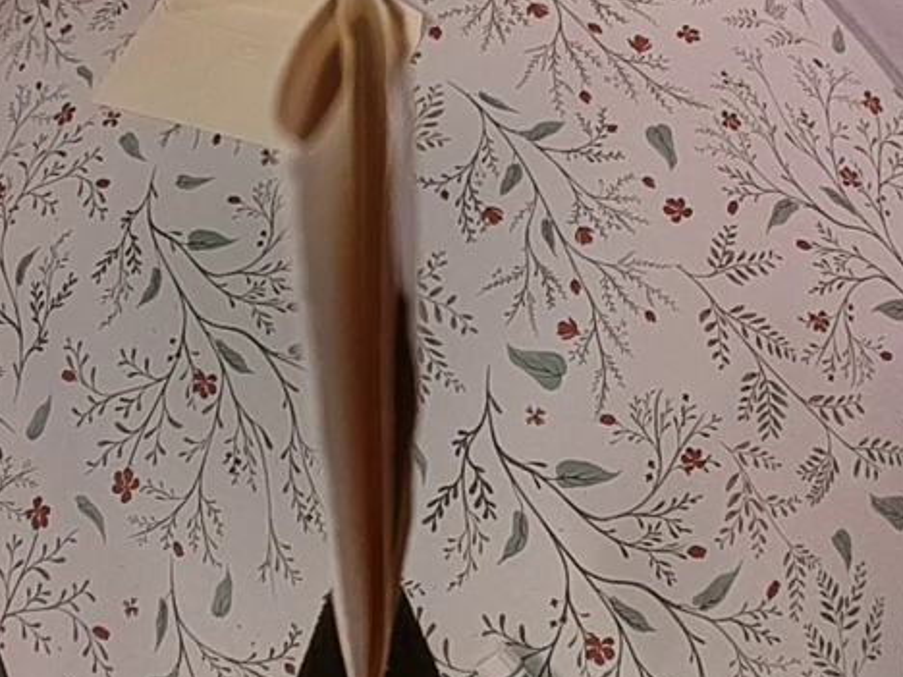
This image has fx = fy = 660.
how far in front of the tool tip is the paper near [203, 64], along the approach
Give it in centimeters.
40.5cm
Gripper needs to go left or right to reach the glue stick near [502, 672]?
right
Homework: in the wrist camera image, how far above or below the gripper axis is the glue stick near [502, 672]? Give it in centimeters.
20.6cm down
